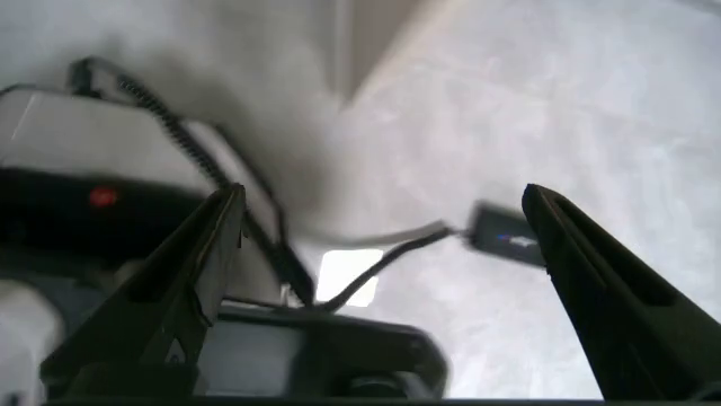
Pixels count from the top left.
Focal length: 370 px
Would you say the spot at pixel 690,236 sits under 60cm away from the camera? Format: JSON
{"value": false}
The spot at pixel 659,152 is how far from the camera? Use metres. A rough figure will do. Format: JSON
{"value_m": 0.88}
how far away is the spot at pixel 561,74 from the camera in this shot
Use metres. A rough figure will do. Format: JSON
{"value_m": 0.83}
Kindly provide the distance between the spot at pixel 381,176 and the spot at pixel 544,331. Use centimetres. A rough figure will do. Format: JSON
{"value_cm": 54}
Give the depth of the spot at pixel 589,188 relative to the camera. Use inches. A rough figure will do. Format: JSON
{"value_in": 34}
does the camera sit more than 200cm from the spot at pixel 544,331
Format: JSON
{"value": false}
